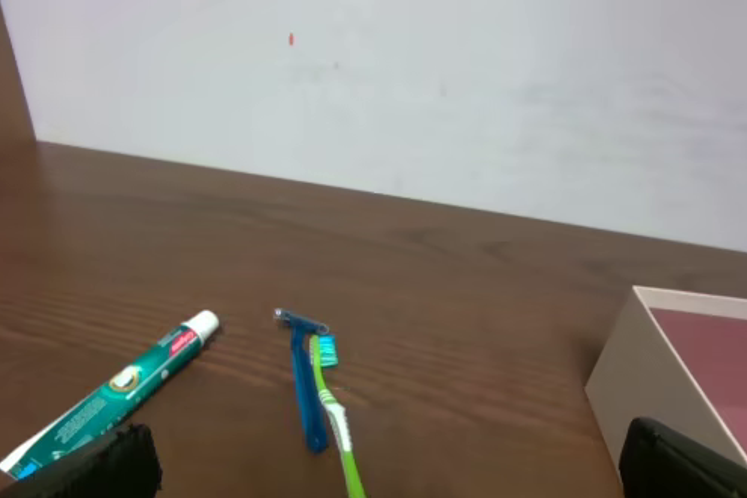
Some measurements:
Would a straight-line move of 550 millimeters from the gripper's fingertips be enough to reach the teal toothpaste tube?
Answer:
yes
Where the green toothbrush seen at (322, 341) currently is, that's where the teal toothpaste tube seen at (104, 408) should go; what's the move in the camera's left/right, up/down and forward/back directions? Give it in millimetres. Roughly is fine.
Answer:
right 118 millimeters, then up 28 millimeters, then forward 75 millimeters
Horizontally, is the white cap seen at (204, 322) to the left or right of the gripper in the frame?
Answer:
left
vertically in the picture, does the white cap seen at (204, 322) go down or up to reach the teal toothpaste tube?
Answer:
down
